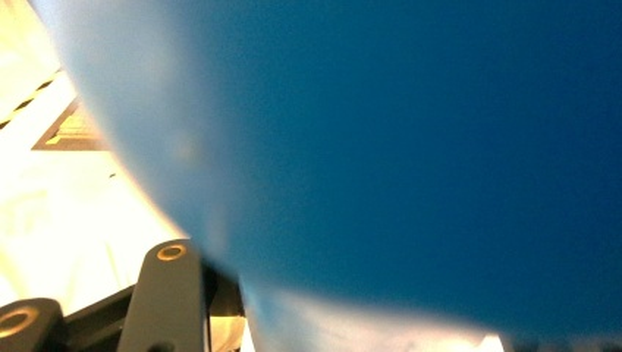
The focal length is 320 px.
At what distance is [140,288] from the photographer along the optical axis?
6.4cm

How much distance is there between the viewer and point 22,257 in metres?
0.32

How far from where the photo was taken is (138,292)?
0.205 feet

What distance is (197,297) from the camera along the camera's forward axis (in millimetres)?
62

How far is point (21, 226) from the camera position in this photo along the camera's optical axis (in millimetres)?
347

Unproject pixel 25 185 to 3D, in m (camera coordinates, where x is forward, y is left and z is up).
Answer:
(0.392, 0.352, -0.012)

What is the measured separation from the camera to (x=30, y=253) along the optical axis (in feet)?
1.07

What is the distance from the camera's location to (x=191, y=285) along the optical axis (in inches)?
2.59

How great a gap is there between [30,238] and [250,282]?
1.274 ft

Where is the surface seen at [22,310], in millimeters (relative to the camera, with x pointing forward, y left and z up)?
(60, 54, -25)

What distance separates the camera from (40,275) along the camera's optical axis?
0.31m

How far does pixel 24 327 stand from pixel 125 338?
20 mm

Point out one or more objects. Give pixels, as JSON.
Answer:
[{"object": "blue wall", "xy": [411, 147]}]
